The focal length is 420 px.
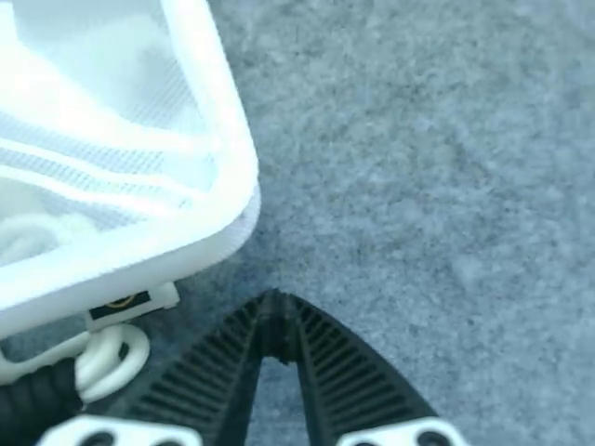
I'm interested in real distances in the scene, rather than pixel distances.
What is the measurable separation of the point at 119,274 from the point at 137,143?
0.060m

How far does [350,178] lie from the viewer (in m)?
0.141

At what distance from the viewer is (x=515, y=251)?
0.133 metres

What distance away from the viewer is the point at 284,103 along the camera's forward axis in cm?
14.7

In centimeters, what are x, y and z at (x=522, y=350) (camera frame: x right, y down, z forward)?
(6.5, 3.9, 12.8)

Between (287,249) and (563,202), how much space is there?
0.294ft

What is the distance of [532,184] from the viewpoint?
13.6cm

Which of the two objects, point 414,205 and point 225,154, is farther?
point 414,205

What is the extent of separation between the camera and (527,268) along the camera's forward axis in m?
0.131

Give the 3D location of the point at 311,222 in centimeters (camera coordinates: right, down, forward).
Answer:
(0.1, 0.0, 13.9)

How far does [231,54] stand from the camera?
15.1cm

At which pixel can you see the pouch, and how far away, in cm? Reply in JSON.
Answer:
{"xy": [112, 187], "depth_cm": 14.3}

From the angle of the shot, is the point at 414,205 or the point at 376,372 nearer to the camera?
the point at 376,372

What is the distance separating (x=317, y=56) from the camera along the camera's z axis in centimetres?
14.9

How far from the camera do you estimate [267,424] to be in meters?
0.130

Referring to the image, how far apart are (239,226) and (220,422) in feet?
0.159

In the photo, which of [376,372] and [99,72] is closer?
[376,372]
